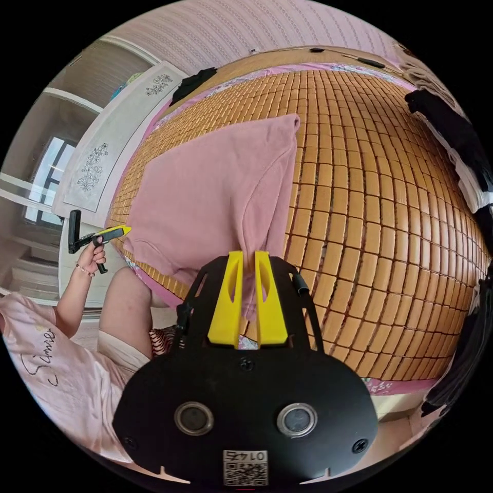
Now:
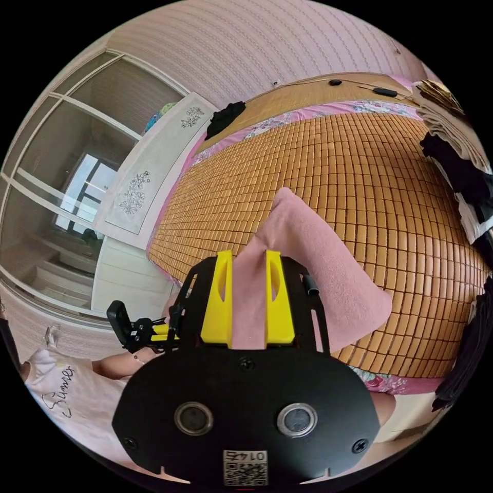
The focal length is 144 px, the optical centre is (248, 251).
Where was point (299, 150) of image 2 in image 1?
[257, 98]
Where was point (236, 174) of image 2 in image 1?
[187, 130]
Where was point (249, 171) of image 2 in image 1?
[200, 125]
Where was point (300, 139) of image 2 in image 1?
[260, 89]
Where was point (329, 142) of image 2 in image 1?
[293, 90]
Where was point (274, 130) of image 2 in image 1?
[236, 86]
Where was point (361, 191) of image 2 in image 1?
[327, 130]
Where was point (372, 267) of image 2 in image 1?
[342, 220]
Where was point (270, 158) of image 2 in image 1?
[224, 109]
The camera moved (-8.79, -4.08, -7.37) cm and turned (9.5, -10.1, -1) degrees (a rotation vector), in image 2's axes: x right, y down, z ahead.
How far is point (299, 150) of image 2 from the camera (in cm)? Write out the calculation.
Match in image 1: (257, 98)
Lens distortion: too large to triangulate
Estimated depth ≈ 39.7 cm
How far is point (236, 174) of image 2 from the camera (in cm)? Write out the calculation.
Match in image 1: (187, 130)
Lens distortion: too large to triangulate
Estimated depth ≈ 55.8 cm
